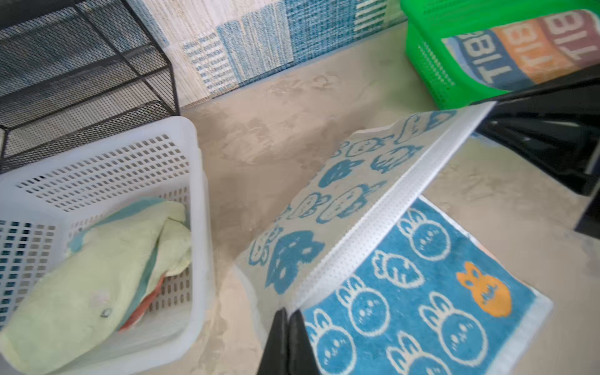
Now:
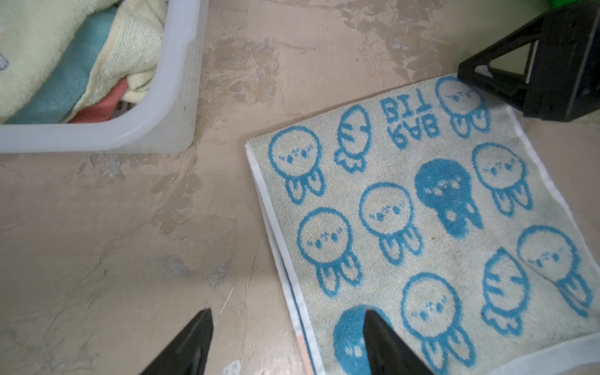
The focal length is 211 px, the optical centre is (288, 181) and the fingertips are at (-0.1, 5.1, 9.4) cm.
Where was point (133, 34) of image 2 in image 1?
[169, 250]
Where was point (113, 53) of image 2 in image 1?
[160, 265]
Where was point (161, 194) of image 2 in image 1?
[201, 341]
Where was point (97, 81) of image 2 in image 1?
[152, 283]
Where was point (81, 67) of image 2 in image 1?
[144, 282]
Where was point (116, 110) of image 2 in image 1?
[160, 285]
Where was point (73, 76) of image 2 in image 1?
[140, 291]
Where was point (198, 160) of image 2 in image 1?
[222, 306]
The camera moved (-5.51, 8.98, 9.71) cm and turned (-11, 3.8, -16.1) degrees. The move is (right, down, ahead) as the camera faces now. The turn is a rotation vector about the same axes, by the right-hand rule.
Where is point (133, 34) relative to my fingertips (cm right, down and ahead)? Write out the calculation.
Match in image 1: (169, 250)
Lens distortion: small, but non-square pixels can throw off triangulation
Depth ≈ 16.2 cm
Right of the camera ≈ -11.9 cm
Down from the camera ≈ -10.6 cm
From the fingertips = (right, down, depth) − fingertips = (-11.9, -10.6, 16.2) − (-0.1, 5.1, 9.4) = (-11.8, -15.7, 6.8) cm
Between the fingers? no
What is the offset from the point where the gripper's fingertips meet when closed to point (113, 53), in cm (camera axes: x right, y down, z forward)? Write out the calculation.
Match in image 1: (160, 265)
Lens distortion: small, but non-square pixels can throw off triangulation
Depth ≈ 16.0 cm
Right of the camera ≈ -13.3 cm
Down from the camera ≈ -9.1 cm
From the fingertips = (right, down, depth) − fingertips = (-13.3, -9.1, 16.0) − (-0.1, 5.1, 9.4) = (-13.2, -14.2, 6.6) cm
Between the fingers? no
